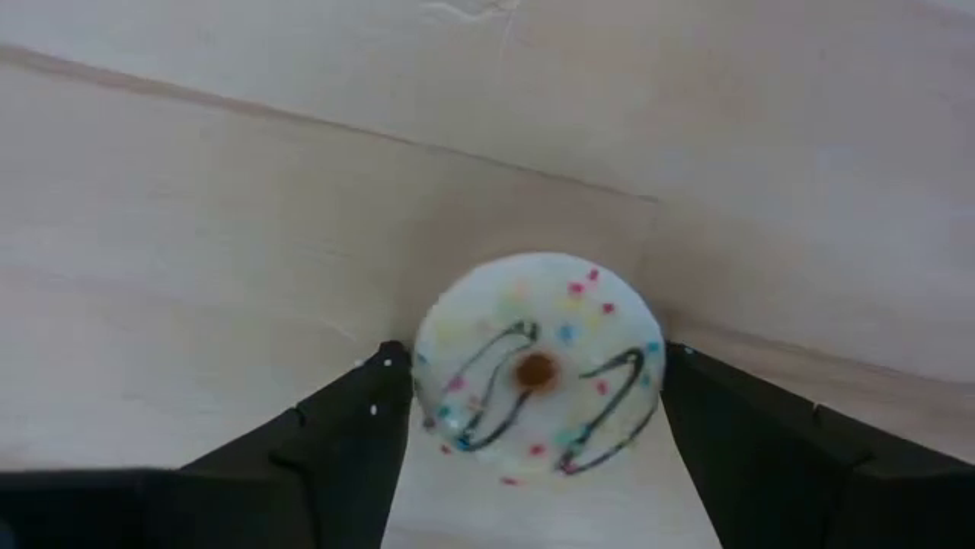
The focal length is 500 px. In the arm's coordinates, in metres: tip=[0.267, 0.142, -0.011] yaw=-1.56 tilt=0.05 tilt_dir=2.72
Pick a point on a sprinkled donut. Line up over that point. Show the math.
Sprinkled donut: at (537, 371)
Going straight down, the gripper lands at: (533, 363)
Gap right in the image ≈ 0.000 m
Gap up in the image ≈ 0.006 m
Image right, in the arm's axes = (cos(yaw), sin(yaw)) = (cos(-1.56), sin(-1.56)) = (0.011, -1.000)
Image up, in the arm's axes = (-sin(yaw), cos(yaw)) = (1.000, 0.011)
Move = gap right * image right + gap up * image up = 0.000 * (0.011, -1.000) + 0.006 * (1.000, 0.011) = (0.006, 0.000) m
New position = tip + move = (0.267, 0.142) + (0.006, 0.000) = (0.273, 0.142) m
Distance to move = sqrt(0.006^2 + 0.000^2) = 0.006 m
Lined up before moving (within 0.02 m)? 0.006 < 0.02, so yes
